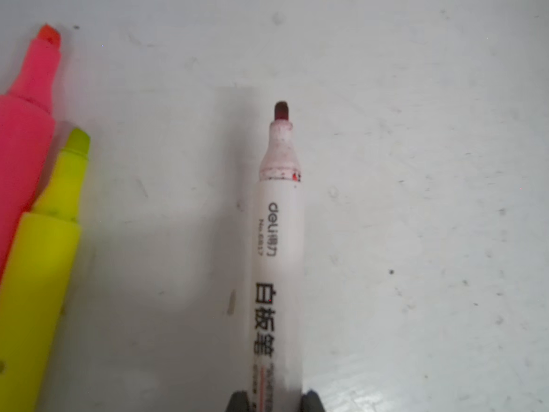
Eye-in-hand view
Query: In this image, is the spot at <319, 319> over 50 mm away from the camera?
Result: yes
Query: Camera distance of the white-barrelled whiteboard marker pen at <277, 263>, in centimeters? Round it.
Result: Close to 9 cm.
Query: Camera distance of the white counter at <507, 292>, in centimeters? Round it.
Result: Approximately 15 cm.
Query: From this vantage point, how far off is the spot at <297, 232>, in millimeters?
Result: Approximately 91 mm.
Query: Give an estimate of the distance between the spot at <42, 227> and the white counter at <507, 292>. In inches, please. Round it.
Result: Close to 7 in.
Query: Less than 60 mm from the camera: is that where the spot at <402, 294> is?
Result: no
